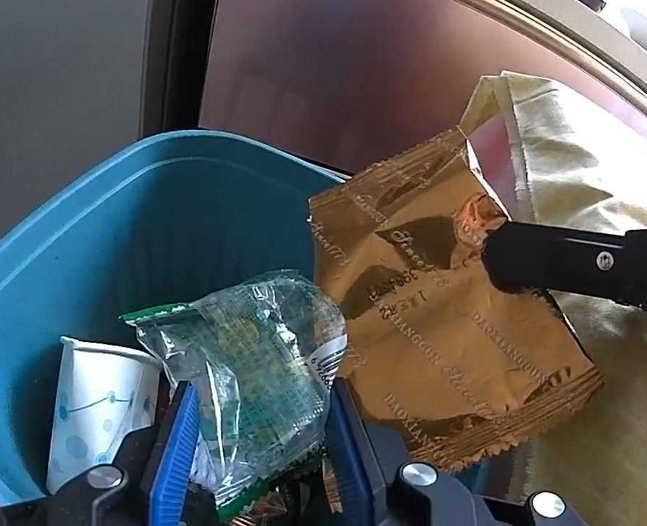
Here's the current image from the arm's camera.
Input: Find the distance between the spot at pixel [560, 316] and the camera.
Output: Approximately 11.4 centimeters.
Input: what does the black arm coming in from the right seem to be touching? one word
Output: bag
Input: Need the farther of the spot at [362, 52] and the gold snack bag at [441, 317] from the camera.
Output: It would be the spot at [362, 52].
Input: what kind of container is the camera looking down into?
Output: a blue plastic bin
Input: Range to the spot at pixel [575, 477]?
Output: It's 10.1 centimeters away.
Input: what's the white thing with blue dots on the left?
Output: It's a paper cup.
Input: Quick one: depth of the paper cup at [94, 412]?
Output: Somewhere near 16.1 centimeters.
